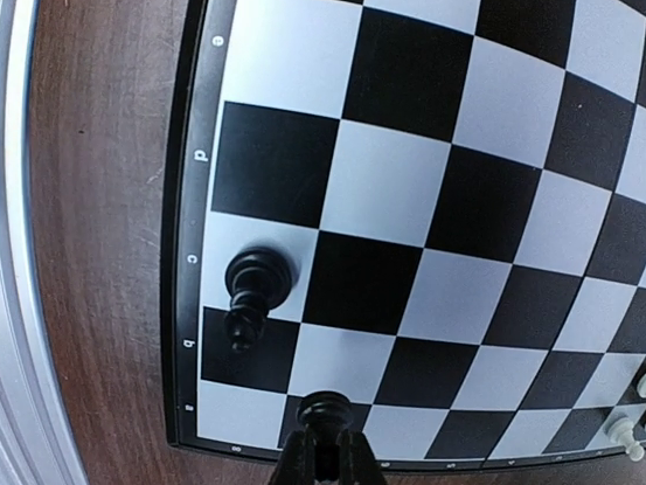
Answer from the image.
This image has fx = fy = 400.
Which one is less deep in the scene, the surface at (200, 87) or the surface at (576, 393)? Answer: the surface at (200, 87)
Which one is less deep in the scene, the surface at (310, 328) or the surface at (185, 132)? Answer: the surface at (185, 132)
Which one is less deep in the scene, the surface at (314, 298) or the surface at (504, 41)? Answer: the surface at (504, 41)
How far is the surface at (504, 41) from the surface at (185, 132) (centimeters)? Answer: 9.2 centimetres
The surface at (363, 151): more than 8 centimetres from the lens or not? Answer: yes
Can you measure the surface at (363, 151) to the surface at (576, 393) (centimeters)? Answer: 14.0 centimetres
